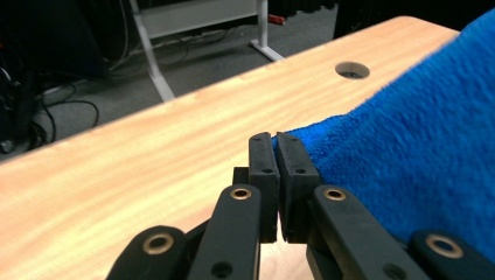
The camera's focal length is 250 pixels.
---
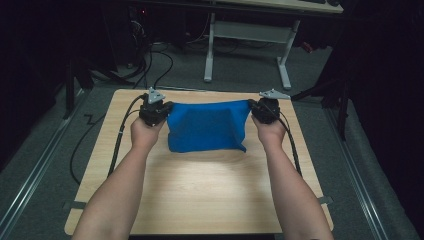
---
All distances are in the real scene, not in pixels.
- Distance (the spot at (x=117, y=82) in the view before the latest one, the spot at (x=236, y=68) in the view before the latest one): 0.7 metres
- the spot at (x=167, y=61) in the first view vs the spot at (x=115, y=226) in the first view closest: the spot at (x=115, y=226) in the first view
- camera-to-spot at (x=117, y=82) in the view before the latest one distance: 1.5 metres
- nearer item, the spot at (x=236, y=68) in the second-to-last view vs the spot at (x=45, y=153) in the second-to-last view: the spot at (x=45, y=153) in the second-to-last view
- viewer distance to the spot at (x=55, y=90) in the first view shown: 1.5 metres
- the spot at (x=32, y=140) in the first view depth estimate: 1.2 metres
